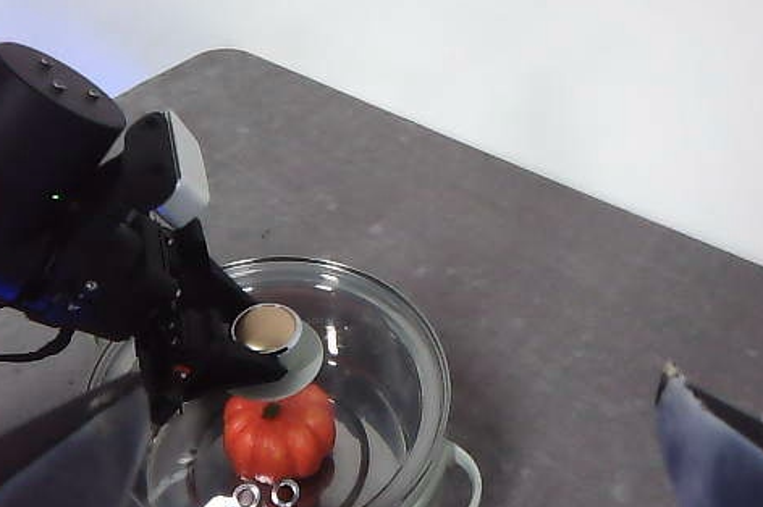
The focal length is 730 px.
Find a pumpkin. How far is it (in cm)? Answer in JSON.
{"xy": [278, 439], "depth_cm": 49.0}
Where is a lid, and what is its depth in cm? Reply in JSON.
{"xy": [382, 370], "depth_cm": 55.4}
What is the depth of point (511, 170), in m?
0.89
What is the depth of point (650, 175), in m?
0.81
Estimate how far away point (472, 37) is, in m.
0.84
